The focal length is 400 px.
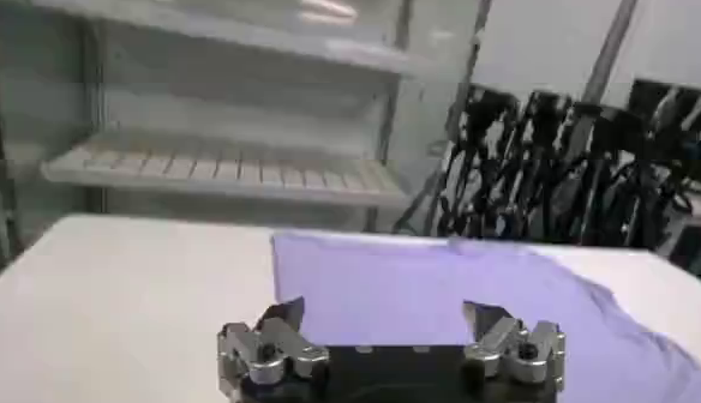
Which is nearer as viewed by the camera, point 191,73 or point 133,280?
point 133,280

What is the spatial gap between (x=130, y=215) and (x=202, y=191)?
0.472 meters

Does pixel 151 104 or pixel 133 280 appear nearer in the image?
pixel 133 280

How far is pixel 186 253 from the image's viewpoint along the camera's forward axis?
569 millimetres

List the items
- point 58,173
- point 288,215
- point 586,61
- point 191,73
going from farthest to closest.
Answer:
point 586,61, point 288,215, point 191,73, point 58,173

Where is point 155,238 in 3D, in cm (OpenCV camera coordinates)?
(-28.8, 5.5, 59.1)

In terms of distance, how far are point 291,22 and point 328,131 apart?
36.2cm

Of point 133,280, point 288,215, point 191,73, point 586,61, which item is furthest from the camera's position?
point 586,61

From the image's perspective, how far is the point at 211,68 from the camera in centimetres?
124.2

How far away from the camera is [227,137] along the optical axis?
4.360 feet

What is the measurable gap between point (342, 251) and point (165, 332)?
299 mm

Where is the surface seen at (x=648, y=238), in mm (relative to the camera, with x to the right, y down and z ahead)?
(1127, 139, 1450)

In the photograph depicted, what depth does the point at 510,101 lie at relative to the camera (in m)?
1.134

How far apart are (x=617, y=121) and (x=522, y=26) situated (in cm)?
55.8

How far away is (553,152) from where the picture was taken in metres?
1.495

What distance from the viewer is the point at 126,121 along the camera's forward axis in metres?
1.238

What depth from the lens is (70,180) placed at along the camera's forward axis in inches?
36.38

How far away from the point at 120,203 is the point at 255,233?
866 mm

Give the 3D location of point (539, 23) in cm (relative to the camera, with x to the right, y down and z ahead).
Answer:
(78.7, -74.0, 163.6)

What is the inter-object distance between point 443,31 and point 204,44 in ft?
2.628

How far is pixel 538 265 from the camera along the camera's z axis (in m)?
0.731

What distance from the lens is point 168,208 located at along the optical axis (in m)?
1.329
